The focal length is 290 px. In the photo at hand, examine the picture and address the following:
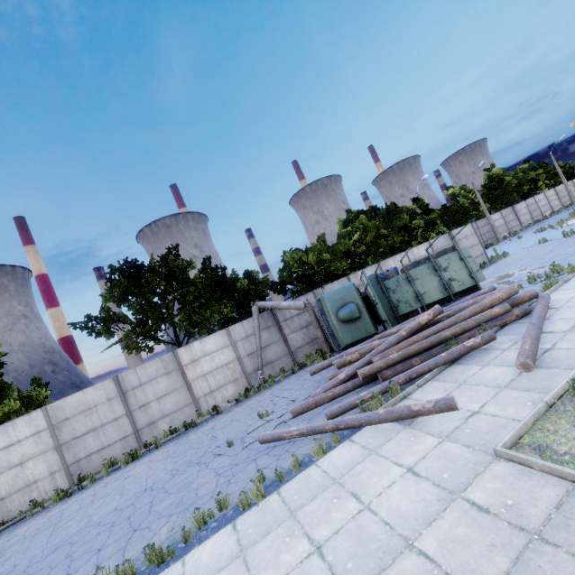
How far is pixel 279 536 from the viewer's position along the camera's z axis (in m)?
4.88

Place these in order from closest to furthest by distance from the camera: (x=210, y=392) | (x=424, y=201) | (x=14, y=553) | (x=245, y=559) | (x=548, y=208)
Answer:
(x=245, y=559) < (x=14, y=553) < (x=210, y=392) < (x=424, y=201) < (x=548, y=208)

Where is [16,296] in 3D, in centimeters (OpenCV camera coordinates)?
(-7357, 256, 7840)

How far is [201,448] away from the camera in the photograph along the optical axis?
417 inches

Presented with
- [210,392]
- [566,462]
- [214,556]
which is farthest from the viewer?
[210,392]

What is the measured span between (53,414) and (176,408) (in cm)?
514

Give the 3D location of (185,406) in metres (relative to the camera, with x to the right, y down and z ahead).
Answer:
(-5.21, 6.11, 14.73)

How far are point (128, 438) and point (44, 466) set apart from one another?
3.24 meters

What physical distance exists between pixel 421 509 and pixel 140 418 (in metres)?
13.7

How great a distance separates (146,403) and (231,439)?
21.2 ft

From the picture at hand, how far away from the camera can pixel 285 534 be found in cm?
486

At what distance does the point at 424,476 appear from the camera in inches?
190

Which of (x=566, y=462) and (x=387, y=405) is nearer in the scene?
(x=566, y=462)

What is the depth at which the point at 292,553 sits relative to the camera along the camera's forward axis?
444cm

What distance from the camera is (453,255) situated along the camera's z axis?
1543 centimetres

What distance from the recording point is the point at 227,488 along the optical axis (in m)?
7.09

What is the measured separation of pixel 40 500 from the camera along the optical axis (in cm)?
1212

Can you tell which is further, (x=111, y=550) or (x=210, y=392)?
(x=210, y=392)

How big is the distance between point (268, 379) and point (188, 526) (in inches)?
365

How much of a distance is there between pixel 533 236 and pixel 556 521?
115 feet

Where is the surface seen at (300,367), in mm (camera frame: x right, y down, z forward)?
(698, 4429, 15832)

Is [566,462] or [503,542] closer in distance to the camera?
[503,542]

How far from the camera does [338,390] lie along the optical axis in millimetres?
9578
